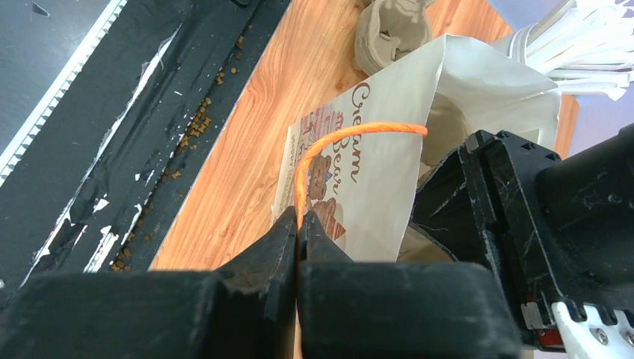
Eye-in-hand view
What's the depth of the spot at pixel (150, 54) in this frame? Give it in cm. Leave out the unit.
35.4

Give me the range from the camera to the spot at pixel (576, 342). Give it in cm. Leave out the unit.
11.0

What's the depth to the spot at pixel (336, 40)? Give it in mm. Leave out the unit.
468

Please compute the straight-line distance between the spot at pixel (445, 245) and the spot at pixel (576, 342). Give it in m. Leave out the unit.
0.079

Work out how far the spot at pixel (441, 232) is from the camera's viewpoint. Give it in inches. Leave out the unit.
7.5

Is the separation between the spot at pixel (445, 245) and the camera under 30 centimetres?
yes

